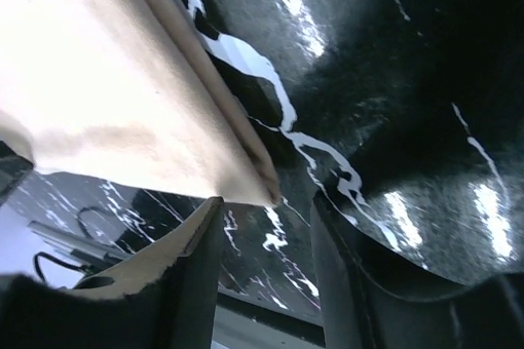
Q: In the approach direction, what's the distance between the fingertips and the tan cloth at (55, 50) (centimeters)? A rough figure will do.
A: Approximately 5 centimetres
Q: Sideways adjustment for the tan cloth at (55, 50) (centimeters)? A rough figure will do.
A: 8 centimetres left
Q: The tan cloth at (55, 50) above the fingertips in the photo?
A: Yes
